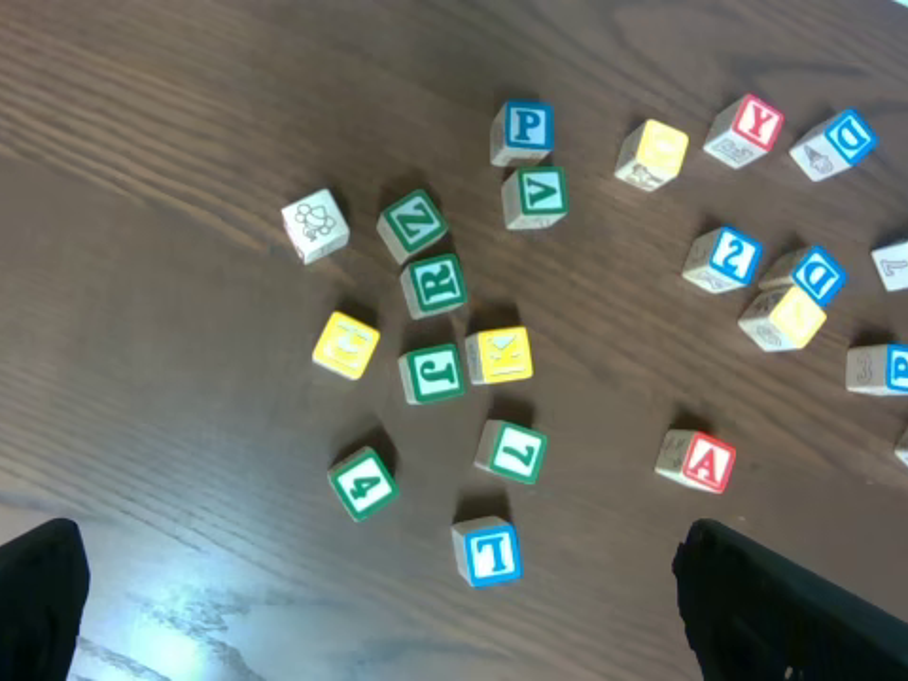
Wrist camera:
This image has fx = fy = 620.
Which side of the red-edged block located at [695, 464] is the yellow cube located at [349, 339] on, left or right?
left

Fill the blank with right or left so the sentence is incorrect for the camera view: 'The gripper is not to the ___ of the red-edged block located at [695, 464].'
left

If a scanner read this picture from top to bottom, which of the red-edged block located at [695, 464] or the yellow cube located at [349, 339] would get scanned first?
the yellow cube

